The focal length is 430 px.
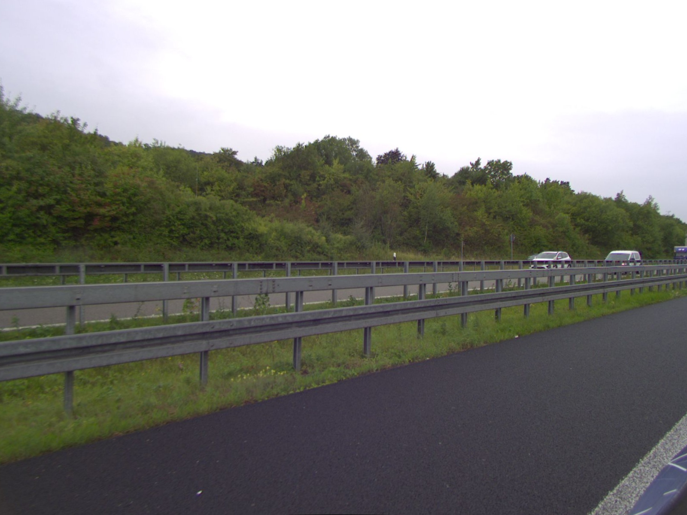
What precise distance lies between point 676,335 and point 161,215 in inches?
794

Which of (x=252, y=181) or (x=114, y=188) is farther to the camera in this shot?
(x=252, y=181)

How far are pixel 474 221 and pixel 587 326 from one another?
183ft

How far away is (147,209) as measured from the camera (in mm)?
22460

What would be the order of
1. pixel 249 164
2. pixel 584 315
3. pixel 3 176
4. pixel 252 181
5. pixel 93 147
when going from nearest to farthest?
pixel 584 315
pixel 3 176
pixel 93 147
pixel 252 181
pixel 249 164

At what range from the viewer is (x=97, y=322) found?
7317 mm

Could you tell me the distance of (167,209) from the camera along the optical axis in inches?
829

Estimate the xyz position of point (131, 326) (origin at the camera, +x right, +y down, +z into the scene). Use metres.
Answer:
(-3.54, 1.12, 7.11)

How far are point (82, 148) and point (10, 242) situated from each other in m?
5.69

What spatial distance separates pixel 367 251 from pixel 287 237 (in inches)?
235

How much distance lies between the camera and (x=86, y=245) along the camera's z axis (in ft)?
62.2

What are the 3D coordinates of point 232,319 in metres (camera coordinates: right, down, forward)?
(-2.16, 1.15, 8.28)

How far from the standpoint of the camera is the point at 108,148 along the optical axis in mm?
22144

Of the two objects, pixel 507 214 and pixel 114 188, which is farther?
pixel 507 214

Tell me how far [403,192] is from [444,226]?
31.1ft

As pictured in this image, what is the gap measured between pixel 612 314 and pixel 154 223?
759 inches

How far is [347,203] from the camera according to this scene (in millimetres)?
56290

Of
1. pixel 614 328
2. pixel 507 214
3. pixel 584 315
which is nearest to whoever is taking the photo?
pixel 614 328

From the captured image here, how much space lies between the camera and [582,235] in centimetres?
7287

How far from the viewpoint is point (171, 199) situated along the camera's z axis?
21.1 meters

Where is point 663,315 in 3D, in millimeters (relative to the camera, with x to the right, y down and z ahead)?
(7916, 1378, 10639)

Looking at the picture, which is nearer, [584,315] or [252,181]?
[584,315]

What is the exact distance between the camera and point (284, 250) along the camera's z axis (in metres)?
24.8
